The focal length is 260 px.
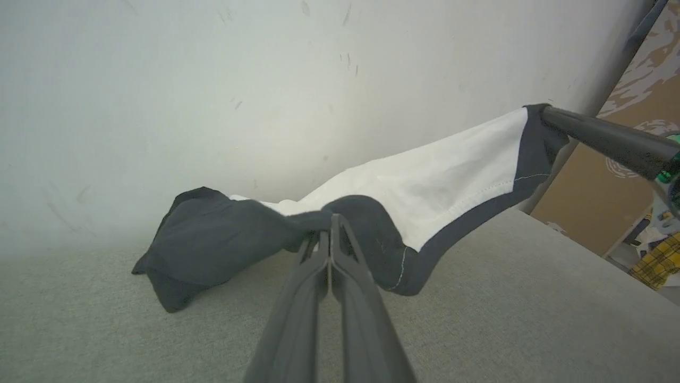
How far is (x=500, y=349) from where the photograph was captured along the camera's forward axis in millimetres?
220

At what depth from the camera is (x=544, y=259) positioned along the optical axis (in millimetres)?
351

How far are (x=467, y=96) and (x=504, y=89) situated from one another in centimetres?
12.3

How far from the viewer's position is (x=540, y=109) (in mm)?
193

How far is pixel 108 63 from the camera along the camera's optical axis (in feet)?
0.819

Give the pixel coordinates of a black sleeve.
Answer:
(202, 250)

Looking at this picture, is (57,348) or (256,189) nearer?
(57,348)

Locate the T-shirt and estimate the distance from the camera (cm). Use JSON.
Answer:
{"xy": [425, 186], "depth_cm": 19.9}

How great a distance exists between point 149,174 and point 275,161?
0.524ft

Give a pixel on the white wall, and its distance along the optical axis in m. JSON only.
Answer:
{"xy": [212, 80], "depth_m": 0.300}

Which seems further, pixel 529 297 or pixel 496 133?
pixel 529 297

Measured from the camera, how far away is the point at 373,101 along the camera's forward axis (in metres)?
0.416

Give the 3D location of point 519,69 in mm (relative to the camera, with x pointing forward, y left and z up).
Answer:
(548, -390, 249)

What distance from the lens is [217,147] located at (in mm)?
343

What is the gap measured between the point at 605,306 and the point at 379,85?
0.404m

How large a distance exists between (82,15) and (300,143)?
0.865 ft

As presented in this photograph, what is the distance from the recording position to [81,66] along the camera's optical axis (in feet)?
0.793

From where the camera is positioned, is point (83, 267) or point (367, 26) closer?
point (83, 267)

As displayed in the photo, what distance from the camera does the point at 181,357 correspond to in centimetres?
18.0

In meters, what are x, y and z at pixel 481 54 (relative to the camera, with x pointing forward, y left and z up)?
(0.471, -0.263, 0.240)
